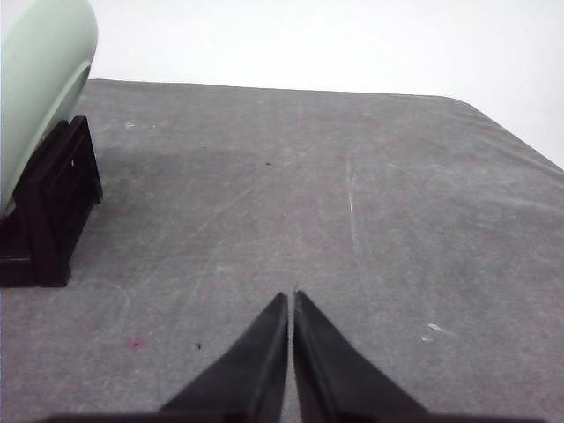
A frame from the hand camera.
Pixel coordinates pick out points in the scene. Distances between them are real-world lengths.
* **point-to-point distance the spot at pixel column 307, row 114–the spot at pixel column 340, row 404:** 0.574 m
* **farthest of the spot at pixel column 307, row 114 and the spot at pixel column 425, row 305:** the spot at pixel column 307, row 114
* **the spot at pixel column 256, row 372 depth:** 0.078 m
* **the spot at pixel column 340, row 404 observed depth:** 0.068 m
